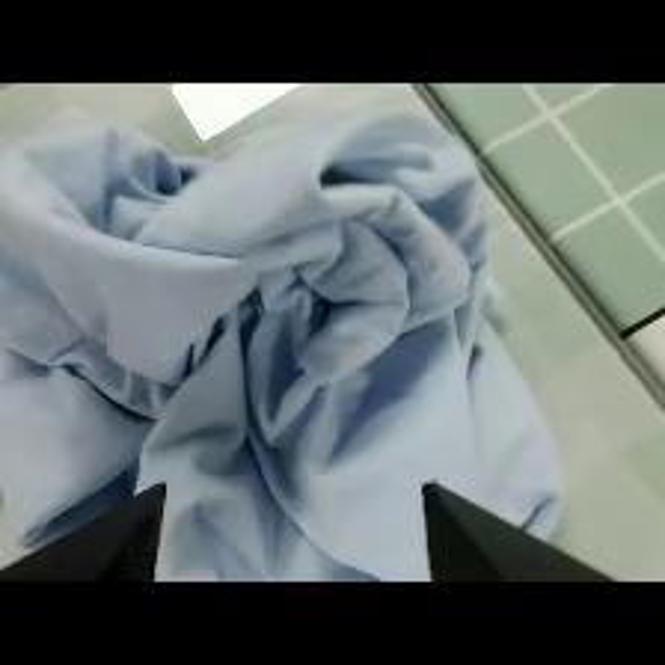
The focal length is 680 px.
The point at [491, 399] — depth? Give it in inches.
about 10.8 inches
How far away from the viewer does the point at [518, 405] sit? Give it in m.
about 0.273 metres
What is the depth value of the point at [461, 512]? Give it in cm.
about 17.2 centimetres
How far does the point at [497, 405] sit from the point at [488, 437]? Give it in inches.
about 0.5 inches
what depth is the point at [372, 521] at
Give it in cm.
about 27.2 centimetres
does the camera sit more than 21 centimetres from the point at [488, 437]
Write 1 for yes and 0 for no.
1
